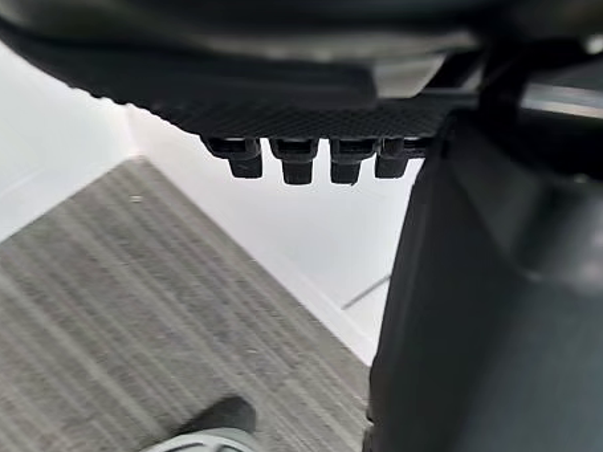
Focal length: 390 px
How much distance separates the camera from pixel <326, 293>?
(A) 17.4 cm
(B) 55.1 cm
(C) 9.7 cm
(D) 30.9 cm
B
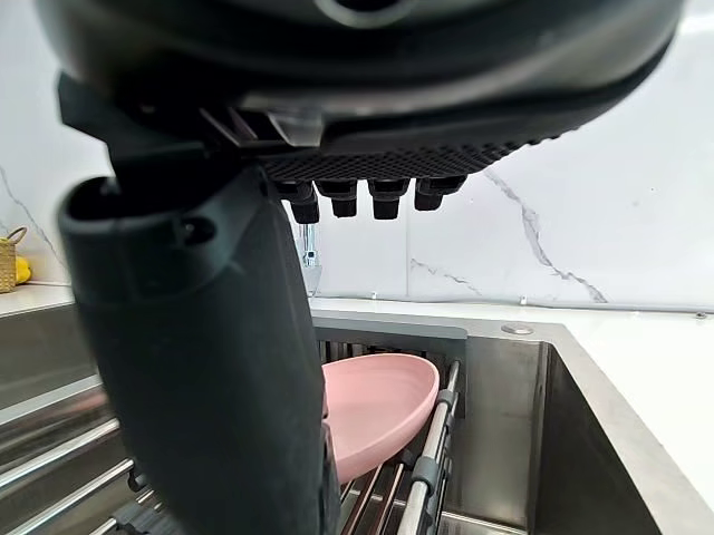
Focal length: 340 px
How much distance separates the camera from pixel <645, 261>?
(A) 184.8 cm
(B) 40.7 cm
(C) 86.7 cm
B
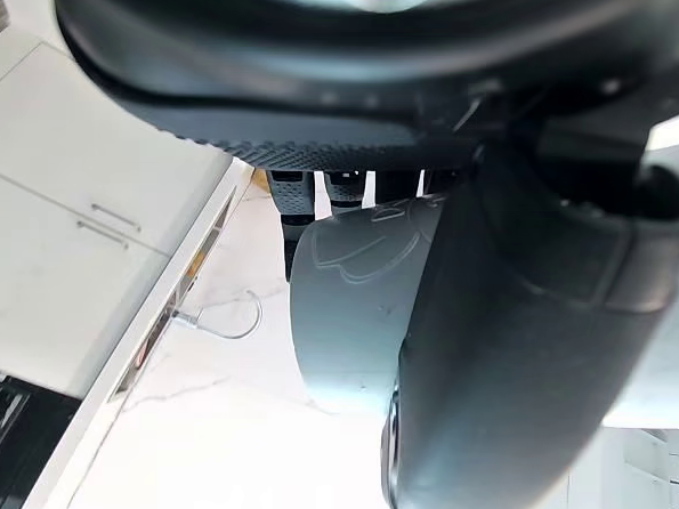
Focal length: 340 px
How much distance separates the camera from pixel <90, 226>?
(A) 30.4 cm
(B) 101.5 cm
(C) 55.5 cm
B
